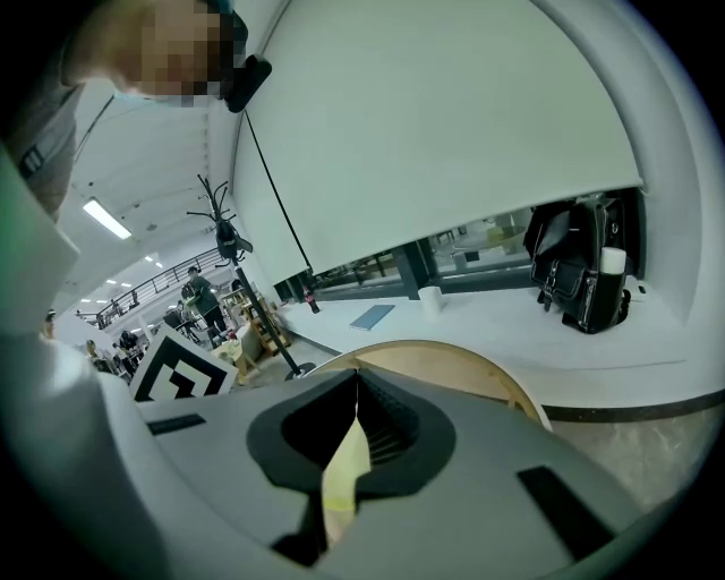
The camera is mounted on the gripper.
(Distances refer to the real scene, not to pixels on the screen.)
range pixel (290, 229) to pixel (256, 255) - 1.74m
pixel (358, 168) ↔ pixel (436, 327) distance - 0.72m
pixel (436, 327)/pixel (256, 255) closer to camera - pixel (436, 327)
